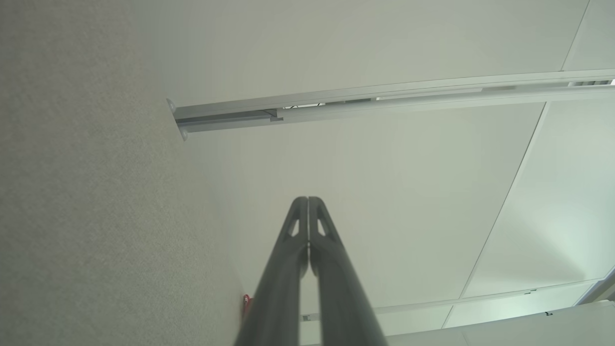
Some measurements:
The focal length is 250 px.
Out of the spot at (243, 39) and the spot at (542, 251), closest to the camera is the spot at (243, 39).
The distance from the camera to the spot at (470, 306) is 1.190 metres.
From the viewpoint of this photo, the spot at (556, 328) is 1.145 metres away.
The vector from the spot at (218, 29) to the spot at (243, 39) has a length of 0.053 metres.
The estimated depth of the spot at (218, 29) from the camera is 0.537 metres.
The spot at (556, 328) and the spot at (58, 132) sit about 1.976 metres from each other.
